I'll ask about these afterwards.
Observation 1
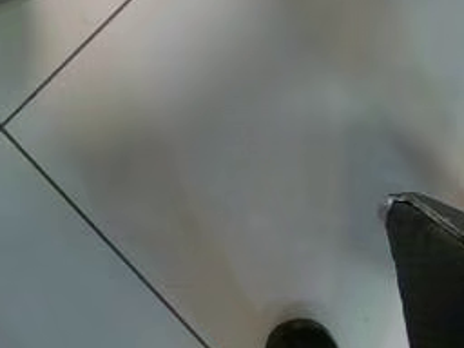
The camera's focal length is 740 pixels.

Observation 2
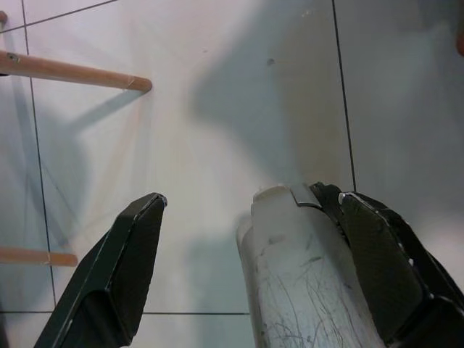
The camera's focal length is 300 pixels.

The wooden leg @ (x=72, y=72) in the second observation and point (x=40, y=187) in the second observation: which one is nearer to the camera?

wooden leg @ (x=72, y=72) in the second observation

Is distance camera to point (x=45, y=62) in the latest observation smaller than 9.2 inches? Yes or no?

No.

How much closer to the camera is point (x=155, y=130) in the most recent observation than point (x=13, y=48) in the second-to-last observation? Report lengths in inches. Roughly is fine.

4

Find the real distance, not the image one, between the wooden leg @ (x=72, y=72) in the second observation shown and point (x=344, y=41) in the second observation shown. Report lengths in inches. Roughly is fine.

16

